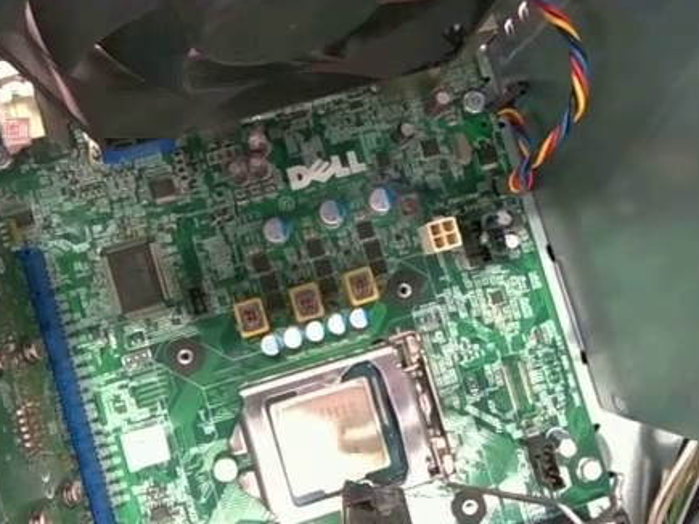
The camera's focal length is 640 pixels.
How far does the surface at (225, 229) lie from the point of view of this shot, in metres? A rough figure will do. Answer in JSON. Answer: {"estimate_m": 0.21}
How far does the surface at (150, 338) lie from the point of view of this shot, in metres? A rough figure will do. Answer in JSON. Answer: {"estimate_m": 0.20}
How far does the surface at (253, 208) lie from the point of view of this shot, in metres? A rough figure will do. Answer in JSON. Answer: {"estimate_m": 0.21}
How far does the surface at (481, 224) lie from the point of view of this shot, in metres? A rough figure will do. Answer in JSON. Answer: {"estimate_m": 0.21}
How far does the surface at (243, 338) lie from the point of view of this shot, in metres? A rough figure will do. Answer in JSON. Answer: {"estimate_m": 0.21}
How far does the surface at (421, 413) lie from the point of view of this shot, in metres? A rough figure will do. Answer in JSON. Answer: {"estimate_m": 0.21}
